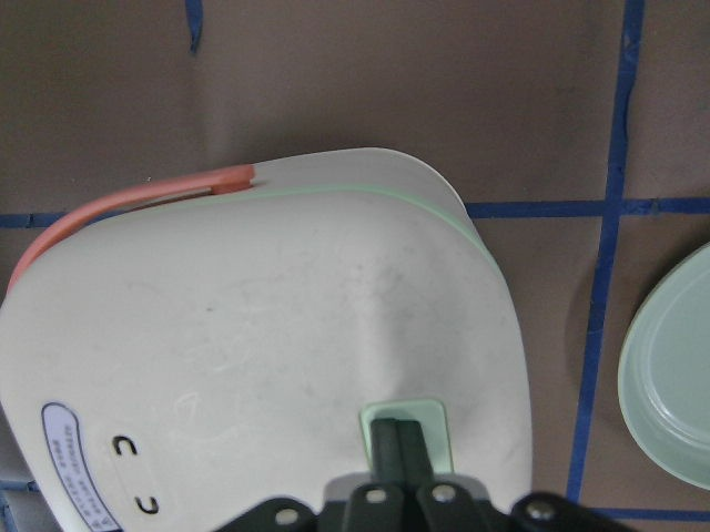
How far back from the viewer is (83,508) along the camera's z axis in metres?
0.19

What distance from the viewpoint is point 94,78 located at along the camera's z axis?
312 mm

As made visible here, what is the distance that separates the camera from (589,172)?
303 mm

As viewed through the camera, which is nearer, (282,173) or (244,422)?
(244,422)

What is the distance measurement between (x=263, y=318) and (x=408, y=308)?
0.04 m

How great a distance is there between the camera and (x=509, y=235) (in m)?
0.32

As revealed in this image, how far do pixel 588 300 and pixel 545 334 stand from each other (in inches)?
1.38

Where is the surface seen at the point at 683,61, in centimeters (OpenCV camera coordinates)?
(17.6, -11.0, 27.8)

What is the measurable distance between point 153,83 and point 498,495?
0.29m

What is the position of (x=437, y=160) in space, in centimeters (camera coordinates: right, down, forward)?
(4.6, -6.2, 30.9)

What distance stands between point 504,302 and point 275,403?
7.9cm

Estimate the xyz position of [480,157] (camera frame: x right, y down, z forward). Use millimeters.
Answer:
(71, -63, 306)

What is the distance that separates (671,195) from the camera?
303mm

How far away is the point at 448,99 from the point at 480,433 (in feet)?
0.66

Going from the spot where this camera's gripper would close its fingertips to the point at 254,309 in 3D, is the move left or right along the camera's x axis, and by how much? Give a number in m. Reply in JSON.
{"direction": "left", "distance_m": 0.043}

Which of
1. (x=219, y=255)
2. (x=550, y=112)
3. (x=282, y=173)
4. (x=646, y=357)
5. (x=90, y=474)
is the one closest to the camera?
(x=219, y=255)

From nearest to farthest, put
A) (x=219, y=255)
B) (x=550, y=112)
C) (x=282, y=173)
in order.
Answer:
(x=219, y=255) → (x=282, y=173) → (x=550, y=112)

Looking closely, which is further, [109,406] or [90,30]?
[90,30]

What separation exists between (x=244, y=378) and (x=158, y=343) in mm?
30

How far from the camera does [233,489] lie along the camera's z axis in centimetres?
17.5

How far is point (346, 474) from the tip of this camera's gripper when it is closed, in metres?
0.02

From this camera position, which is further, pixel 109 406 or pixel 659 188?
pixel 659 188

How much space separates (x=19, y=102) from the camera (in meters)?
0.32

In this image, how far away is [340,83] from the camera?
0.30 m

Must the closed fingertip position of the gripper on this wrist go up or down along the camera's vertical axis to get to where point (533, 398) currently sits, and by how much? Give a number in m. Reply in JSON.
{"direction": "down", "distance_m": 0.036}

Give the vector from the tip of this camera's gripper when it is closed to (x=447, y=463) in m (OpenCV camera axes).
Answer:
(0.016, 0.003, 0.002)

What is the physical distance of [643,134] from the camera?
0.29 meters
